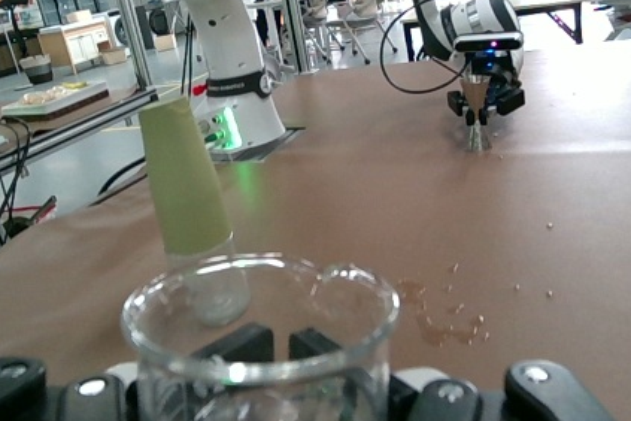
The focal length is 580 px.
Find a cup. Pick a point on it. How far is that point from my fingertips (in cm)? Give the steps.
Where the fingertips would meet: at (287, 336), depth ≈ 16.4 cm
Cup: at (273, 393), depth ≈ 10.7 cm
Ahead = object depth − fingertip depth = 10.7 − 16.4 = -5.7 cm
Right of the fingertips ≈ 0.1 cm
Down from the fingertips ≈ -1.0 cm
Distance = √(ahead² + right² + down²) = √((-5.7)² + 0.1² + (-1.0)²) = 5.8 cm
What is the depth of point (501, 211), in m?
0.72
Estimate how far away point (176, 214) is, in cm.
56.2
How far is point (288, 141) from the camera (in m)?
1.16
